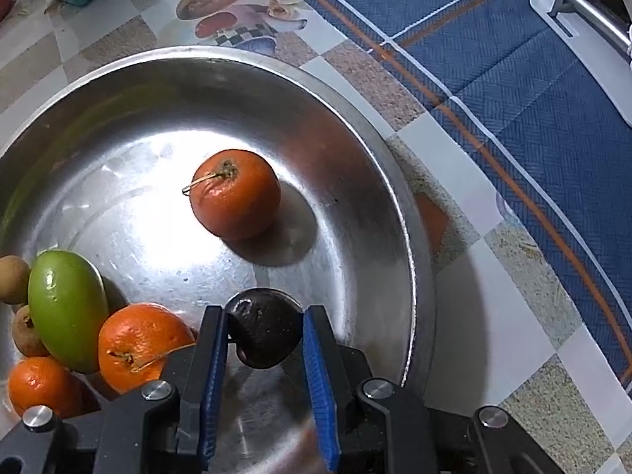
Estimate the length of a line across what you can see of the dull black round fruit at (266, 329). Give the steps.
Real size ≈ 2.7 cm
Edges: (261, 287), (271, 367)
Size in the image = √((271 − 261)² + (367 − 287)²) = 81 px
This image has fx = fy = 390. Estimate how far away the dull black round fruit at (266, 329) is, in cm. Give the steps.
Distance = focal length × real size ÷ size in the image = 390 × 2.7 ÷ 81 = 13.0 cm
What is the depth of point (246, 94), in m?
0.170
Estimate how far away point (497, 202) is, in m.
0.149
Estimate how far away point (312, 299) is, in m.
0.154
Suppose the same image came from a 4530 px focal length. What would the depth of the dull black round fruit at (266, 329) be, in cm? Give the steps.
Distance = focal length × real size ÷ size in the image = 4530 × 2.7 ÷ 81 = 151.0 cm
